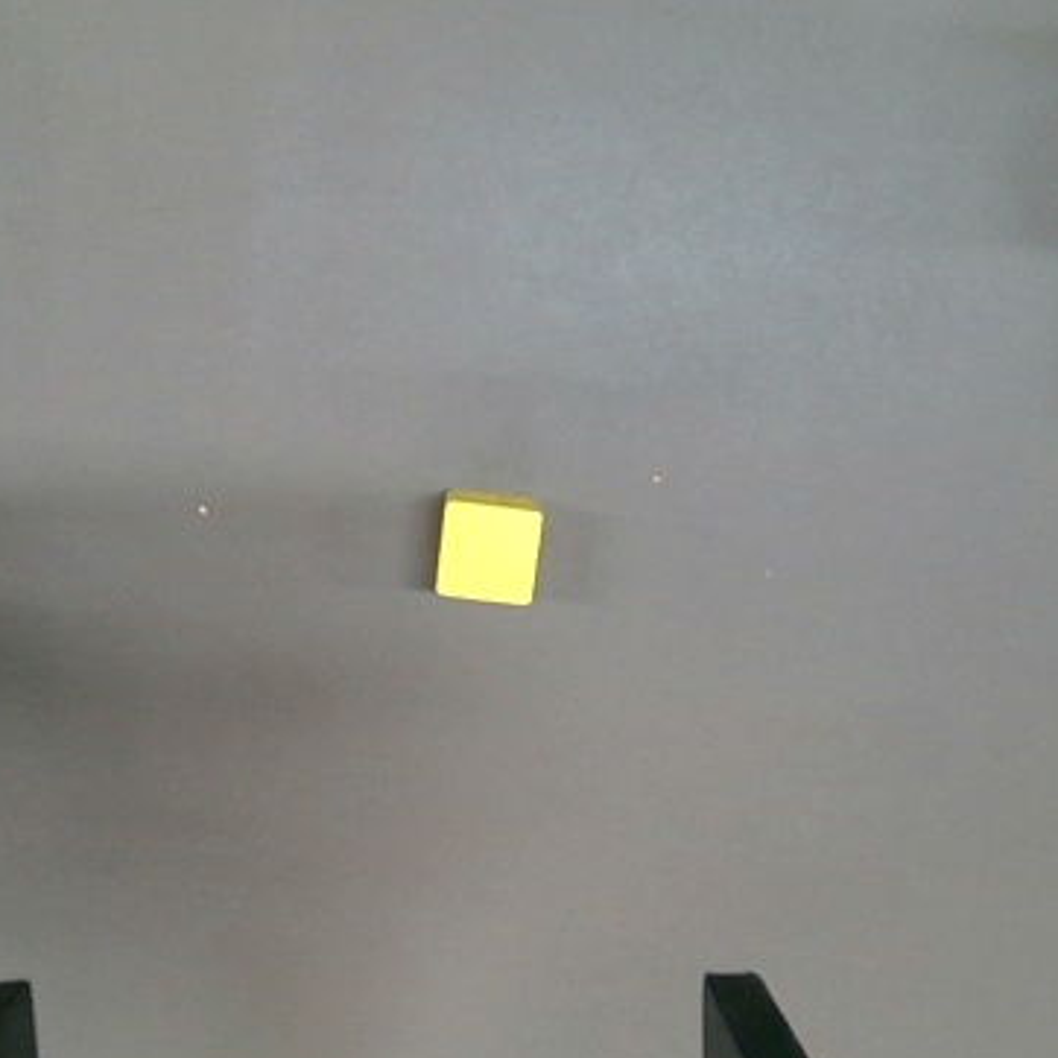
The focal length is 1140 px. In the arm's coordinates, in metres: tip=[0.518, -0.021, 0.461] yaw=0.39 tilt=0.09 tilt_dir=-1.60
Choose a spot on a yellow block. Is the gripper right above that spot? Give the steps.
Yellow block: pixel (492, 536)
Where the gripper would land: (446, 542)
Gap right in the picture ≈ 0.022 m
Gap up in the picture ≈ 0.004 m
Picture right, in the arm's axes = (cos(yaw), sin(yaw)) = (cos(0.39), sin(0.39)) = (0.925, 0.380)
Picture up, in the arm's axes = (-sin(yaw), cos(yaw)) = (-0.380, 0.925)
Move = gap right × picture right + gap up × picture up = 0.022 × (0.925, 0.380) + 0.004 × (-0.380, 0.925) = (0.019, 0.012) m
Goal = tip + move = (0.518, -0.021) + (0.019, 0.012) = (0.537, -0.009) m
Distance to move = √(0.019² + 0.012²) = 0.022 m
Lined up (within 0.02 m)? 0.022 ≥ 0.02, so no
